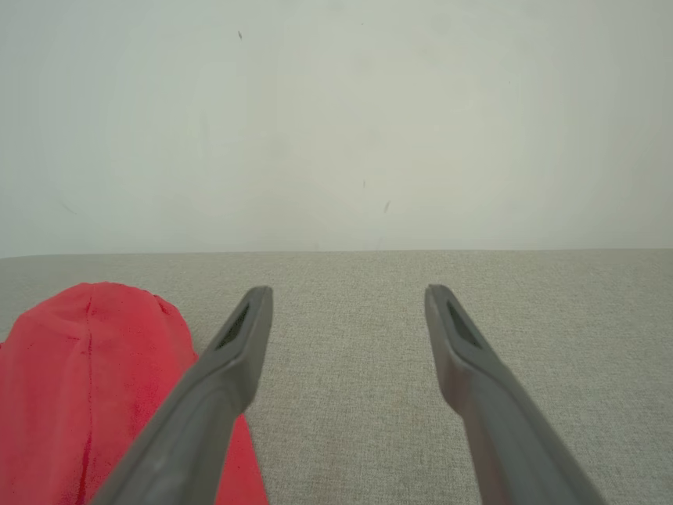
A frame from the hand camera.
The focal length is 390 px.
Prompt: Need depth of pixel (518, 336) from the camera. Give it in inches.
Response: around 10.4 inches

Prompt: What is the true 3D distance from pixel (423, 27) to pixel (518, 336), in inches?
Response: around 14.5 inches

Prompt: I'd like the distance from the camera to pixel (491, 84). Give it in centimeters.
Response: around 45.0 centimeters

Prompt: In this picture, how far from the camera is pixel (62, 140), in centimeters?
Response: around 60.6 centimeters

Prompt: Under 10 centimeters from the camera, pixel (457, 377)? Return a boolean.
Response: true

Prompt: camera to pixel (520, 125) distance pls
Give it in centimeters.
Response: around 46.2 centimeters

